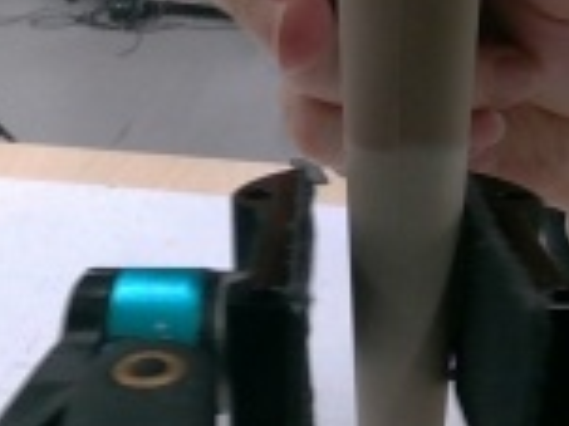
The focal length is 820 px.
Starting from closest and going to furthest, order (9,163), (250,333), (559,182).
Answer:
1. (250,333)
2. (559,182)
3. (9,163)

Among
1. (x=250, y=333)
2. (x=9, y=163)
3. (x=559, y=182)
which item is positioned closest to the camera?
(x=250, y=333)

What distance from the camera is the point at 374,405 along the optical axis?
105 millimetres

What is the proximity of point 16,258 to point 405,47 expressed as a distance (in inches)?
16.65

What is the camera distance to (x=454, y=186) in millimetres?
89

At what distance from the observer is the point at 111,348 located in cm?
7.7

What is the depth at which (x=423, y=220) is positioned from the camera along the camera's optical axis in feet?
0.293

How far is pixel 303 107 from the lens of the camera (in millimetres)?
190

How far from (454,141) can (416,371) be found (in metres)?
0.029

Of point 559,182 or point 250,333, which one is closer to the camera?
point 250,333

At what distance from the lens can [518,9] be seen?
0.181 m

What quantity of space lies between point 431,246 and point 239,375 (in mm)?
26

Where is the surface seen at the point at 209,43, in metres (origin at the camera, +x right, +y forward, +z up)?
(-0.299, 3.260, 0.676)

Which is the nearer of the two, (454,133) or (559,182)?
(454,133)

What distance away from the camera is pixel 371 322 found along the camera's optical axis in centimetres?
9.7

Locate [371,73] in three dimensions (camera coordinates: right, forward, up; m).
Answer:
(0.009, 0.082, 0.014)

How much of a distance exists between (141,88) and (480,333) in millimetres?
2732

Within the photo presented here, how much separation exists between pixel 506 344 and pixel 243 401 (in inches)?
1.05

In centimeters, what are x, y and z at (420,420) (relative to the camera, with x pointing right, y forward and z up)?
(1.7, 10.5, -2.6)

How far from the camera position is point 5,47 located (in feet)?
10.007

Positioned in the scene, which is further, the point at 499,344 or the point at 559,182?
the point at 559,182

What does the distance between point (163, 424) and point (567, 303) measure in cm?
3.8

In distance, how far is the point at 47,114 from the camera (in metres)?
2.456
